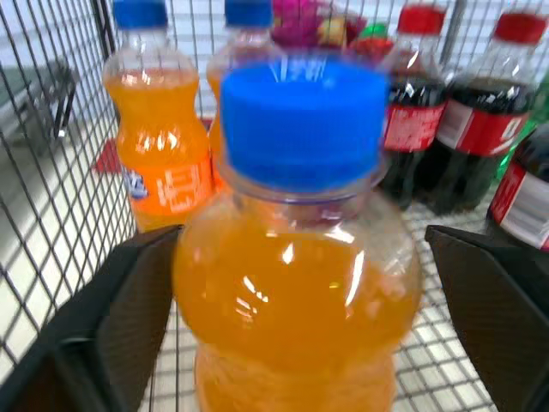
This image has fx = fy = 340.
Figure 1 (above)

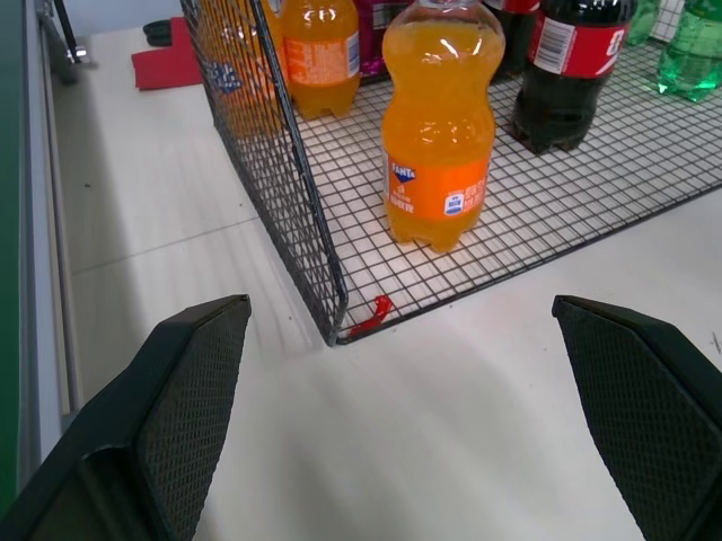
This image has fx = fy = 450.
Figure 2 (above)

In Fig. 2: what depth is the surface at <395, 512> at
18.6 cm.
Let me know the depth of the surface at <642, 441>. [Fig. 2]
7.2 cm.
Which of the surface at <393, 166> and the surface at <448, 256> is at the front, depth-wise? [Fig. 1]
The surface at <448, 256>.
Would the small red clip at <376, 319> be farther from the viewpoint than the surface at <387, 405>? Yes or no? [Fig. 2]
Yes.
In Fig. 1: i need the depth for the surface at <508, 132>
25.3 cm.
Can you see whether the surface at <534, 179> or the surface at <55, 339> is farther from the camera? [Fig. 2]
The surface at <534, 179>.
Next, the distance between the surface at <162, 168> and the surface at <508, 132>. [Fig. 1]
25.2 cm.
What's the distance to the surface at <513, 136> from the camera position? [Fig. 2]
37.4 cm.
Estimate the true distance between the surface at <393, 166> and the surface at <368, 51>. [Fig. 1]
12.7 cm.
